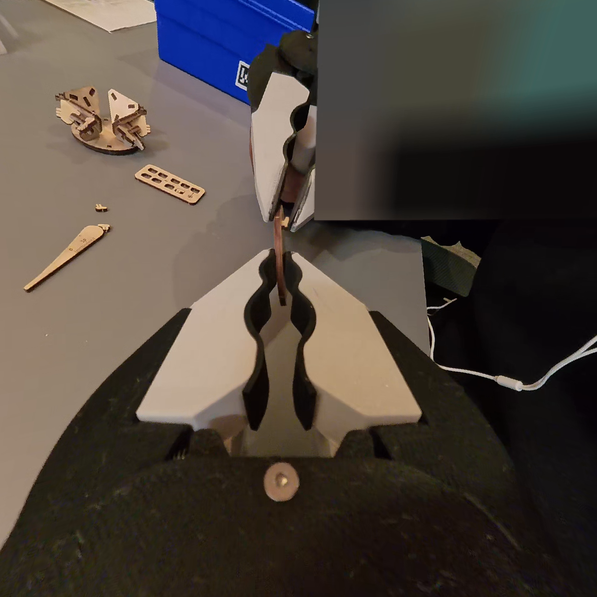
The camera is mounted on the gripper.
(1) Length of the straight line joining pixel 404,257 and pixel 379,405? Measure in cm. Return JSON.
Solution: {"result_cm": 27.5}
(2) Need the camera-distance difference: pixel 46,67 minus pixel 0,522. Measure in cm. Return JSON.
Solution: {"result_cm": 16.4}
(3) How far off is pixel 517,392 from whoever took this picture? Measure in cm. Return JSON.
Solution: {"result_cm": 19.5}
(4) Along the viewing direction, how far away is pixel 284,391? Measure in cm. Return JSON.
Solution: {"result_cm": 18.1}
